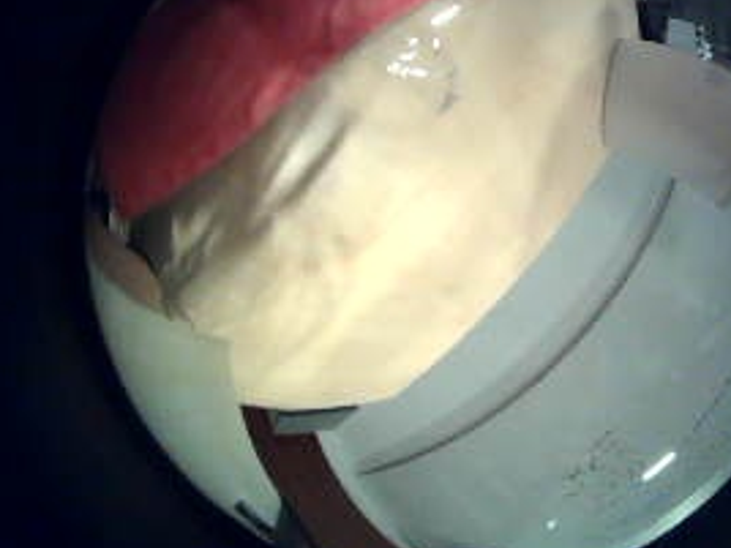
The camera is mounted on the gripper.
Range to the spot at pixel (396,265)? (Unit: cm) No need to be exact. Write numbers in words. fourteen centimetres
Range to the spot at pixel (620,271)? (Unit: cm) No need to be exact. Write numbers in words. thirty centimetres
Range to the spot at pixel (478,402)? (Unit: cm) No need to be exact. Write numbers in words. sixty-five centimetres
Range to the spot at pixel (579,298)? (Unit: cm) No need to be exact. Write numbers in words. forty-one centimetres
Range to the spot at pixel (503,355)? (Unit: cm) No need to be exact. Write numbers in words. sixty centimetres
